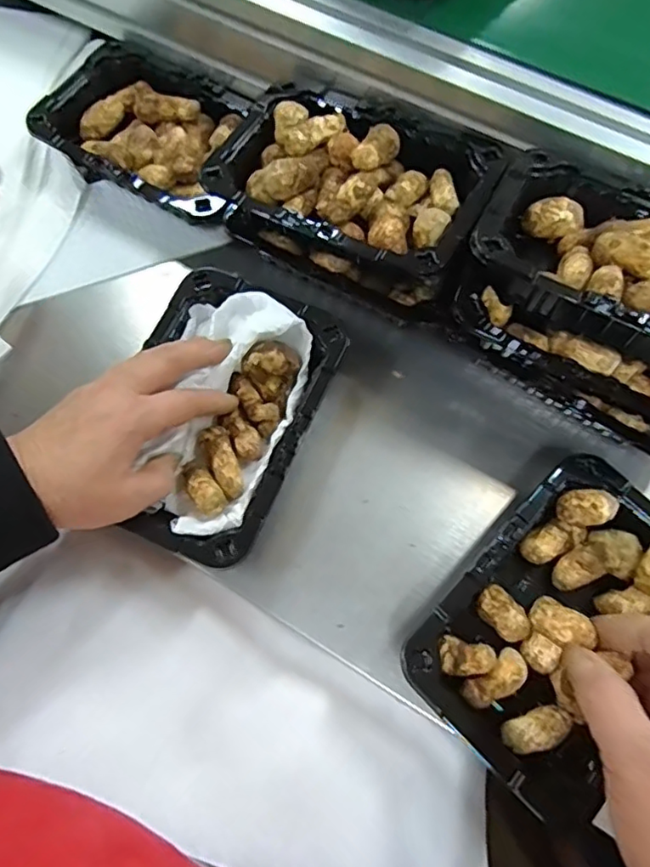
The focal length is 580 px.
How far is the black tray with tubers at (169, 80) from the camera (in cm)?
48.5
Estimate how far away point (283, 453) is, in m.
0.361
